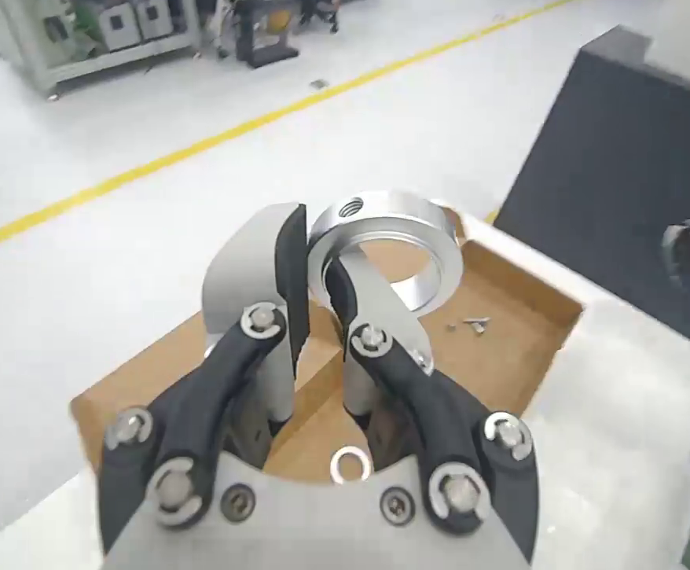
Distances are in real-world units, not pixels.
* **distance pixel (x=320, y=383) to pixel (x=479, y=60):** 3.535 meters
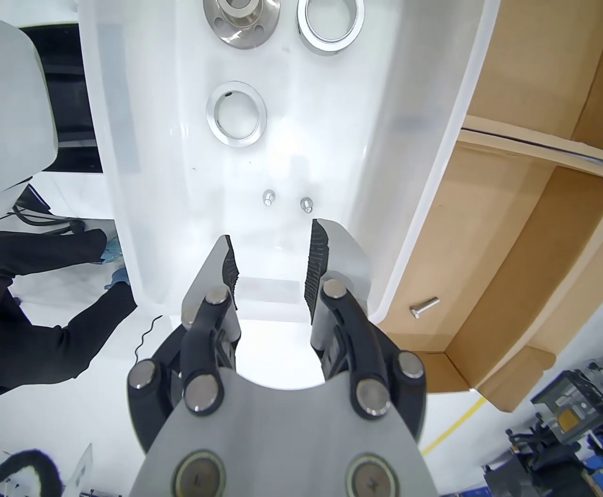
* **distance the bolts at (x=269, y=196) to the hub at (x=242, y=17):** 0.137 meters
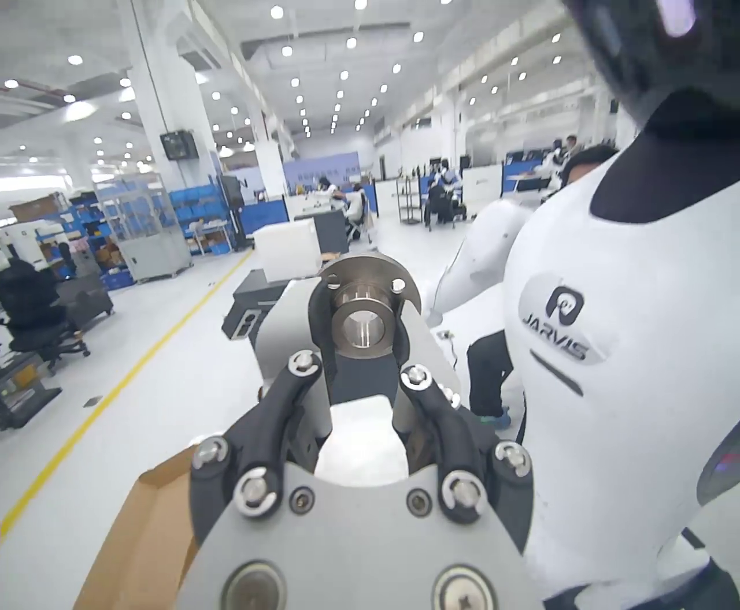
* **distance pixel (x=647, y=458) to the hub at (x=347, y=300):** 0.281 meters
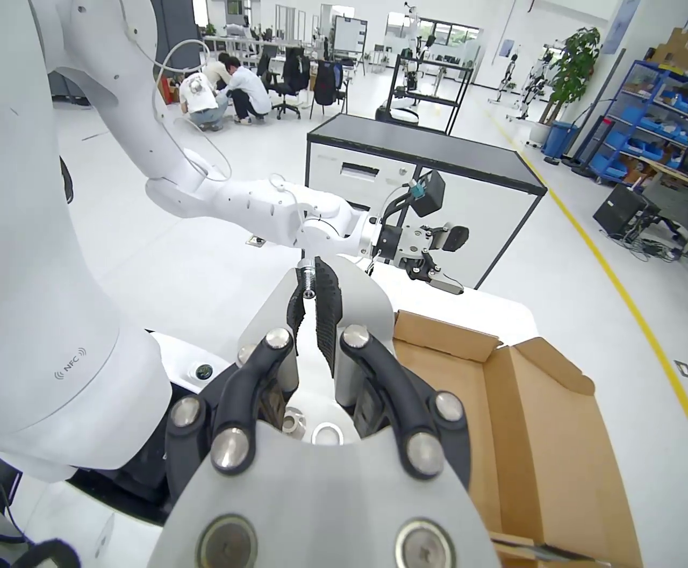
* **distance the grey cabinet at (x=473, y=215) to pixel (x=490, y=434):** 0.636 meters
